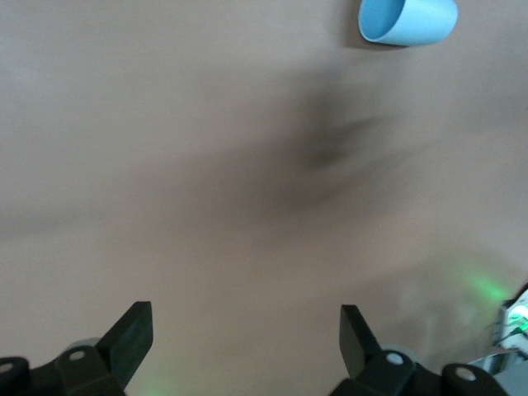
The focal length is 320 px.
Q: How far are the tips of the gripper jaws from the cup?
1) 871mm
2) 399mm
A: 2
